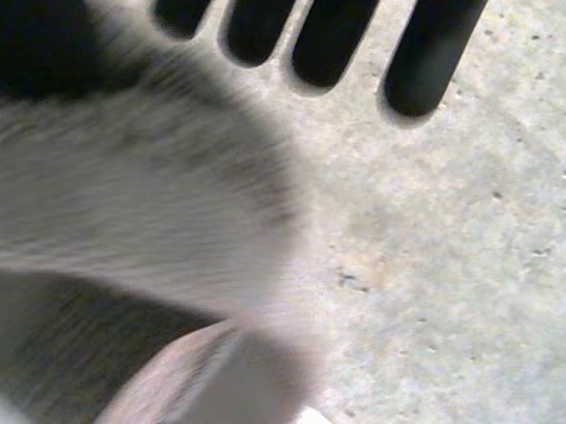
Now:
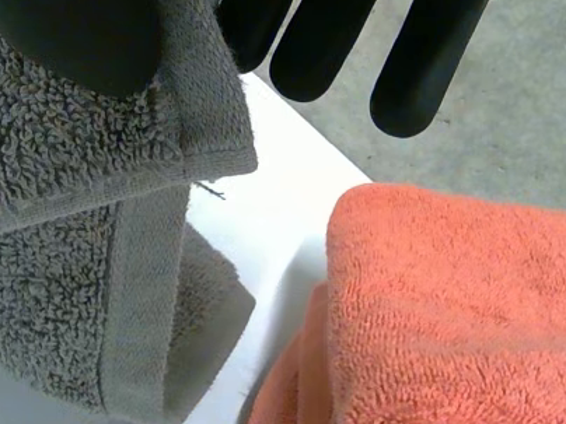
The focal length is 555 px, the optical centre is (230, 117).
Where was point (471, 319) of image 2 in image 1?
out of view
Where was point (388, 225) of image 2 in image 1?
out of view
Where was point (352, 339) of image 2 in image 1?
out of view
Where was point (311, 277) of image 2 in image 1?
out of view
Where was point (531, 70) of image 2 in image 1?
[457, 226]
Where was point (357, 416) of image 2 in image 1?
out of view
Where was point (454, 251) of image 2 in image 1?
out of view
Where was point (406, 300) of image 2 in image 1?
out of view
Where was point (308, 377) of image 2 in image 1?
out of view
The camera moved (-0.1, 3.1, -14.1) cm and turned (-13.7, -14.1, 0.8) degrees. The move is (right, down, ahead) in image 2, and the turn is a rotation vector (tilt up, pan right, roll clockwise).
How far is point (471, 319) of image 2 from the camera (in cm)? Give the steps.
In image 1: out of view, so can't triangulate
Estimated depth ≈ 21.5 cm
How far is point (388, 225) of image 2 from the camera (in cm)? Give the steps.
In image 1: out of view, so can't triangulate
Estimated depth ≈ 28.3 cm
